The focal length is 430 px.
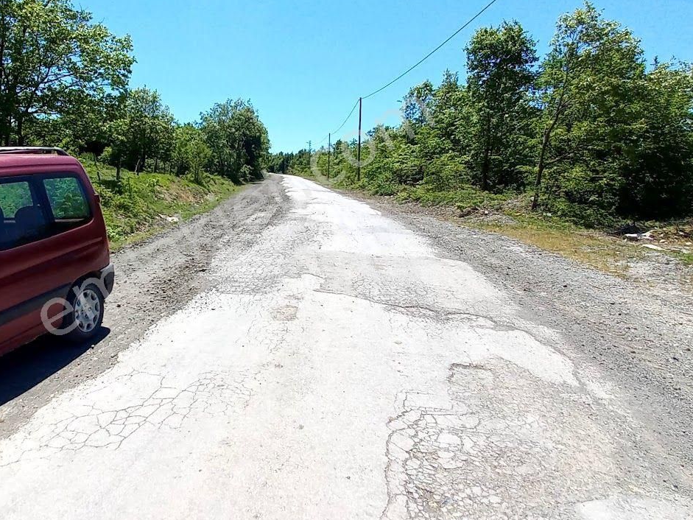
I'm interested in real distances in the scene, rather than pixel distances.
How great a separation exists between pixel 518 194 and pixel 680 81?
23.1 feet

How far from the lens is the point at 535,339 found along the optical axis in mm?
5161

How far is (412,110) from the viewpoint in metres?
43.3

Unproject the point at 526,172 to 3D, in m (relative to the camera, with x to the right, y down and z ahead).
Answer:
(7.00, -3.77, 19.86)

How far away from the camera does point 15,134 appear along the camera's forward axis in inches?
469

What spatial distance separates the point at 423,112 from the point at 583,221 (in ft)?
81.7

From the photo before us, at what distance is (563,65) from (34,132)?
17.9 m

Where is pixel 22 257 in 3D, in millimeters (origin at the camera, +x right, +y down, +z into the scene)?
(-2861, -16, 3194)

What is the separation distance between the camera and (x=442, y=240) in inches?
428

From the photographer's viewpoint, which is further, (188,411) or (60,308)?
(60,308)

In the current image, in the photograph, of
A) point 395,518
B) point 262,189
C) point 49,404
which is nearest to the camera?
point 395,518

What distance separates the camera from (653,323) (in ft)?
20.2

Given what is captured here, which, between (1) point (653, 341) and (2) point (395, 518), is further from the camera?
(1) point (653, 341)

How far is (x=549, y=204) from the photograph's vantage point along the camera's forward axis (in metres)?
16.6

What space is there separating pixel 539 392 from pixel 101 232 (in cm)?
448

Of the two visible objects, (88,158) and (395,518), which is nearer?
(395,518)

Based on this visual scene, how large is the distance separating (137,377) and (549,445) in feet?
10.2

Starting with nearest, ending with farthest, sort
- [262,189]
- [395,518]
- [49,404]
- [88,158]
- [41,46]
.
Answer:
1. [395,518]
2. [49,404]
3. [41,46]
4. [88,158]
5. [262,189]

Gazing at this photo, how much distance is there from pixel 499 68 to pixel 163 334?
22508mm

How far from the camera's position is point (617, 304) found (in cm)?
682

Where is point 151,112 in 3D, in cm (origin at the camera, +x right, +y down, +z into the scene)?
(-1390, -1051, 2710)

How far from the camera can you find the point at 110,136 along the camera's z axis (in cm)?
1439

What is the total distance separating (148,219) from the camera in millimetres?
13051
